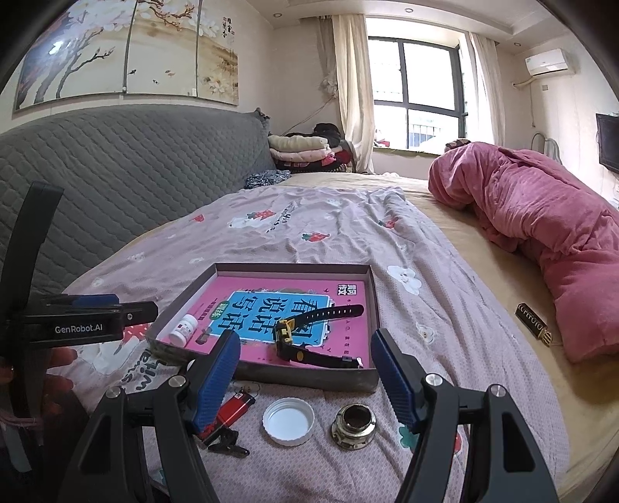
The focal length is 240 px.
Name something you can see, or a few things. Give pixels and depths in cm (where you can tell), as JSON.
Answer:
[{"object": "pink quilt", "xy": [542, 217]}, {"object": "metal nut", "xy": [354, 426], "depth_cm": 16.9}, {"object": "white pill bottle", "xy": [184, 330], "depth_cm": 28.5}, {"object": "black clip", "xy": [228, 445], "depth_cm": 16.9}, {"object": "shallow brown tray", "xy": [310, 377], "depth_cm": 22.5}, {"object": "white lid", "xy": [288, 421], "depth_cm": 20.2}]

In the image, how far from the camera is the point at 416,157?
8.253 ft

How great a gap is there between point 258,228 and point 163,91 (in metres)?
1.12

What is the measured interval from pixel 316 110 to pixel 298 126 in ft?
1.03

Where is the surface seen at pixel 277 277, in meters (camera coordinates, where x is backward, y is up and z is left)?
(-0.439, -0.012, 0.055)

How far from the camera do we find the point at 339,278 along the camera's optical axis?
41.8 centimetres

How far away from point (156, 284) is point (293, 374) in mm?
375

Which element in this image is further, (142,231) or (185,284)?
(142,231)

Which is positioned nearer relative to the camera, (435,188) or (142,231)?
(142,231)

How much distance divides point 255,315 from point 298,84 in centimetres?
308.1

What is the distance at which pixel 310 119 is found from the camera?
2.49 m

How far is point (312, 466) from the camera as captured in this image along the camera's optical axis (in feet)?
0.52

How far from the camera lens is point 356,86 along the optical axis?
6.712ft

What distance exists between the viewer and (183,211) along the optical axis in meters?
0.95

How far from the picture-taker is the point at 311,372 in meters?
0.22

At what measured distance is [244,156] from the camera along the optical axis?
144.5 cm

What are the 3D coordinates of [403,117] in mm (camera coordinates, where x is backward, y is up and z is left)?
(-2780, 2284, -1432)

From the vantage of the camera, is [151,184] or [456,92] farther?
[456,92]
